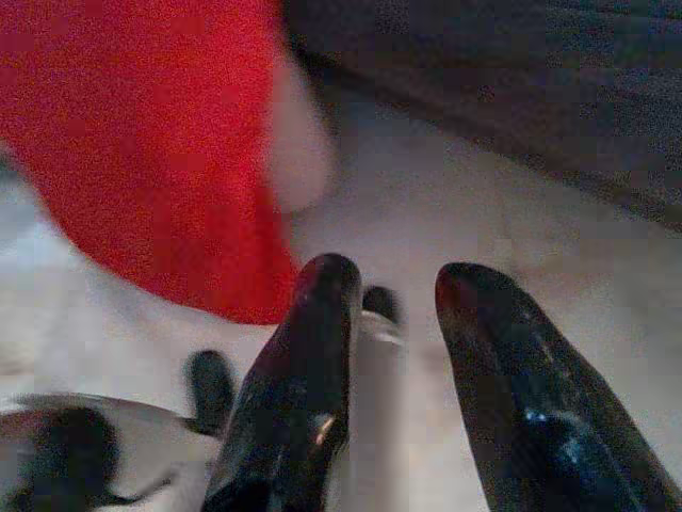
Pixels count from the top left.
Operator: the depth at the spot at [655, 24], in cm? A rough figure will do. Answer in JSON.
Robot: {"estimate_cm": 23}
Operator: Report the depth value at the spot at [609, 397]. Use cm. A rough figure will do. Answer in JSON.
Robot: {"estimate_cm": 6}
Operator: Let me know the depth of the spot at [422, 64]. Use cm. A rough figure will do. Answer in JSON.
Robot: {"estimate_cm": 34}
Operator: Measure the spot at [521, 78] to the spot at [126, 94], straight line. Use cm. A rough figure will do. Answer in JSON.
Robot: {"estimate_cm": 27}
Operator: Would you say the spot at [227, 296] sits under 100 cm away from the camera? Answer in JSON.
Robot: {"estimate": true}
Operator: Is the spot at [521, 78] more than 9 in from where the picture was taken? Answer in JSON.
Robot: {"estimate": true}
